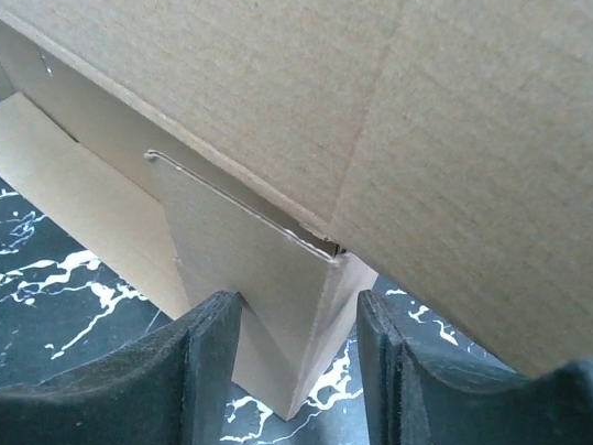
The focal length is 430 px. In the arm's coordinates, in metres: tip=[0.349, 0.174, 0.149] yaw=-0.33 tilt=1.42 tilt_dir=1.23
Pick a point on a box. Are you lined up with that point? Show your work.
Box: pixel (182, 230)
Spot straight below the gripper: (295, 299)
Offset right in the image ≈ -0.041 m
Offset up in the image ≈ 0.024 m
Image right, in the arm's axes = (cos(yaw), sin(yaw)) = (cos(-0.33), sin(-0.33)) = (0.946, -0.324)
Image up, in the arm's axes = (-sin(yaw), cos(yaw)) = (0.324, 0.946)
Move = offset right * image right + offset up * image up = -0.041 * (0.946, -0.324) + 0.024 * (0.324, 0.946) = (-0.031, 0.036) m
Goal = tip + move = (0.349, 0.174) + (-0.031, 0.036) = (0.318, 0.210) m
Length of the move = sqrt((-0.031)^2 + 0.036^2) = 0.048 m
Lined up (within 0.02 m)? 0.048 >= 0.02, so no
